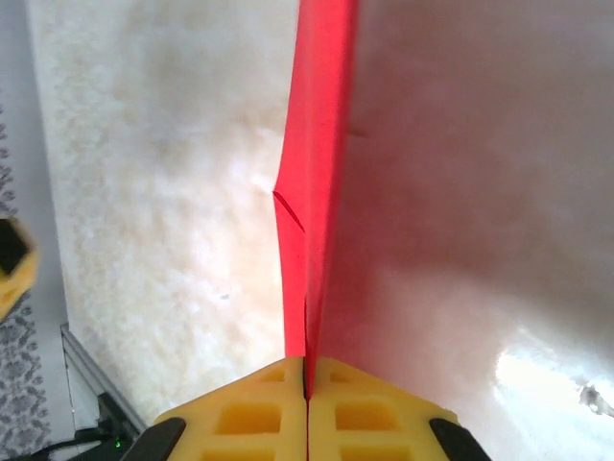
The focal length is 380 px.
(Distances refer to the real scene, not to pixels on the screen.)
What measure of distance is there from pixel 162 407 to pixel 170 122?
0.797 feet

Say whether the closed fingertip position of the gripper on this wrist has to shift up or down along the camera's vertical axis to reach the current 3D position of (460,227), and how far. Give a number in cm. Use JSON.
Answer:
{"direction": "up", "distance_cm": 3.8}

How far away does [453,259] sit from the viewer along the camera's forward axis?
0.394 ft

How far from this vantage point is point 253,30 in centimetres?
17.2

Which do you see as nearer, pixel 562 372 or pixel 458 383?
pixel 562 372

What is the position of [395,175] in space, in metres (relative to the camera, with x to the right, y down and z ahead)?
(0.031, -0.021, 0.131)

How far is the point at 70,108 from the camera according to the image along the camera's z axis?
397 mm

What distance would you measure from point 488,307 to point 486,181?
38 mm

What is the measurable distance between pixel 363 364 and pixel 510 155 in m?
0.10

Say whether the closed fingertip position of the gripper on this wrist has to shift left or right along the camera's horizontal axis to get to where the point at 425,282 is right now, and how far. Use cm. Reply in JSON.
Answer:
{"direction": "right", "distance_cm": 4.0}

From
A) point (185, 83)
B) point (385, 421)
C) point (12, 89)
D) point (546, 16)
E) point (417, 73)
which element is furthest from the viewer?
point (12, 89)

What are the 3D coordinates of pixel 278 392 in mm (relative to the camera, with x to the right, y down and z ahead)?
(-5, 30, 72)

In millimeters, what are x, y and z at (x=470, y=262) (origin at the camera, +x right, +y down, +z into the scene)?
(50, 9, 116)

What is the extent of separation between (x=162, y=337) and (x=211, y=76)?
20.9cm

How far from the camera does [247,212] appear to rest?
197 millimetres

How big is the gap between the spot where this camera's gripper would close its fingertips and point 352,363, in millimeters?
70

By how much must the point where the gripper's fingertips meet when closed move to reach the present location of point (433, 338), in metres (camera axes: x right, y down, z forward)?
(0.043, 0.000, 0.036)

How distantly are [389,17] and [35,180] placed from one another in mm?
600

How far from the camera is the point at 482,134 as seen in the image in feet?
0.36

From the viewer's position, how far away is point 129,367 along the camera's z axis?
1.251 feet

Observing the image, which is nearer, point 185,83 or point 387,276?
point 387,276

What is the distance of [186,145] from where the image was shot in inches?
9.14

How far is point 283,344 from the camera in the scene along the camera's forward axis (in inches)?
7.49

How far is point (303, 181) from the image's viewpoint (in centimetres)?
16.2

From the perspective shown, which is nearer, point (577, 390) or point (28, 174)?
point (577, 390)

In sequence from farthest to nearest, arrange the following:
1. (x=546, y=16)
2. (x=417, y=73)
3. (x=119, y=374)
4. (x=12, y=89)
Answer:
(x=12, y=89), (x=119, y=374), (x=417, y=73), (x=546, y=16)

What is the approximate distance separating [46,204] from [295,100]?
1.830 ft
